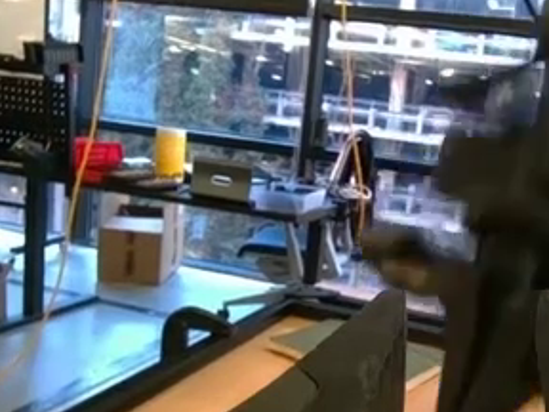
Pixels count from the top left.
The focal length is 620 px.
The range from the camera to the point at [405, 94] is 2925 millimeters.
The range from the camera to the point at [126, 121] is 3579 millimeters.
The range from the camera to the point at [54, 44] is 2463 millimeters.
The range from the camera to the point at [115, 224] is 3626 millimeters.
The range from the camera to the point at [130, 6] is 3498 millimeters.
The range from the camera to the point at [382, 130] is 2996 millimeters.
